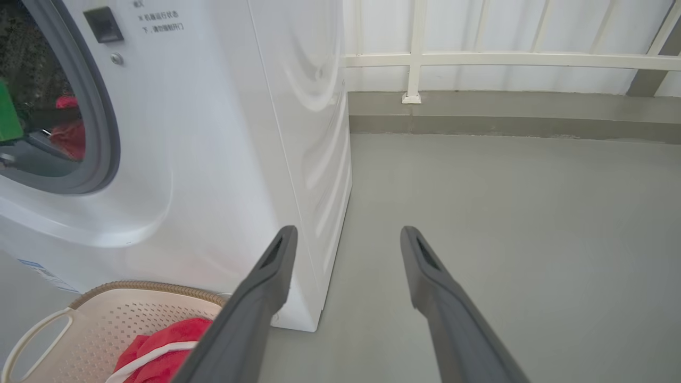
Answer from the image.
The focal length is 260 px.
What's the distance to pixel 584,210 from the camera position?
The camera is 612 millimeters from pixel 584,210.
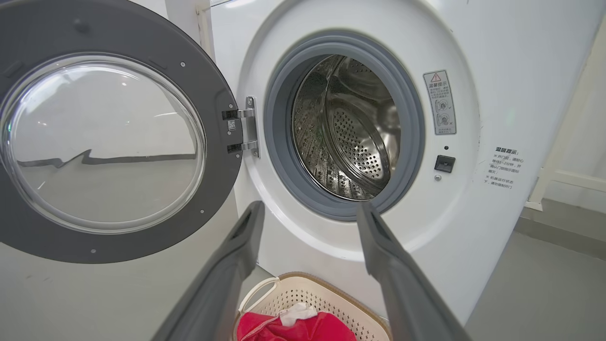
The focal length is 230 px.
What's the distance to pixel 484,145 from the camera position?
The camera is 264 millimeters from pixel 484,145.
